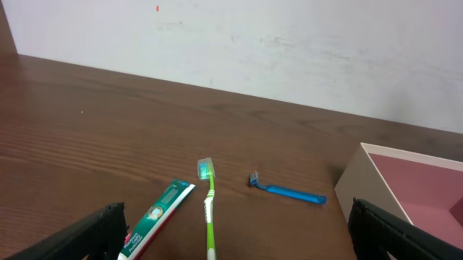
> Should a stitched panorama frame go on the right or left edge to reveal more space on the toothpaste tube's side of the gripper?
Left
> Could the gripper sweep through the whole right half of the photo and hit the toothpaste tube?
No
